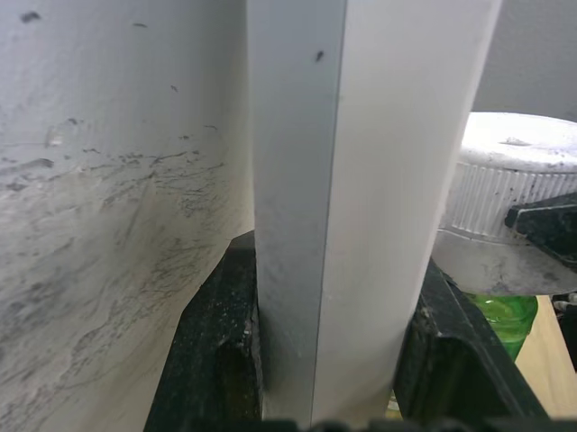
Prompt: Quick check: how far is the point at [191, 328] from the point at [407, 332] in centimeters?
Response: Approximately 3.8 cm

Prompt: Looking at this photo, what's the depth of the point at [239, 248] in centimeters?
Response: Approximately 7.7 cm

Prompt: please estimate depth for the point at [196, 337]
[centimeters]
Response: Approximately 6.0 cm

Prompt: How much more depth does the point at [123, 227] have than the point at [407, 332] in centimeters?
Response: Approximately 2.6 cm

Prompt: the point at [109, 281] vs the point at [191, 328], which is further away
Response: The point at [109, 281]

